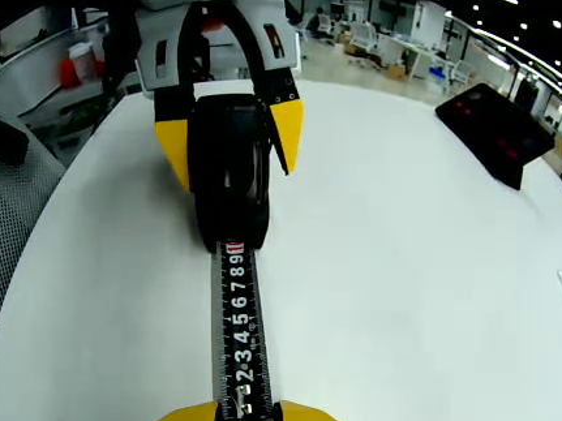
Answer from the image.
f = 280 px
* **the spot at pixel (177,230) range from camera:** 181 millimetres
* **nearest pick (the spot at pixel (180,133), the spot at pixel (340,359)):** The spot at pixel (340,359)
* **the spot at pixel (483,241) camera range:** 206 millimetres
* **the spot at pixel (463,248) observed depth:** 196 millimetres
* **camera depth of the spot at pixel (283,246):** 177 millimetres
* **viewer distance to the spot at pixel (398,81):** 3207 millimetres
